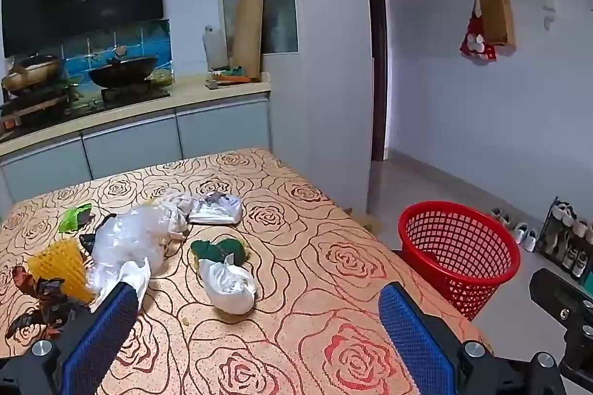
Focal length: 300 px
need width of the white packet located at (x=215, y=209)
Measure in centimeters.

Approximately 4.8 centimeters.

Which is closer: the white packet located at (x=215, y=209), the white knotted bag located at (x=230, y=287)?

The white knotted bag.

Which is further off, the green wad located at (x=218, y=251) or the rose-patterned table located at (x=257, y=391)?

The green wad.

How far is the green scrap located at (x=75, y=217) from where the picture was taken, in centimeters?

Approximately 43.8 centimeters.

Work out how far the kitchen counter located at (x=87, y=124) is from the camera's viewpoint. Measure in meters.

Approximately 0.921 meters.

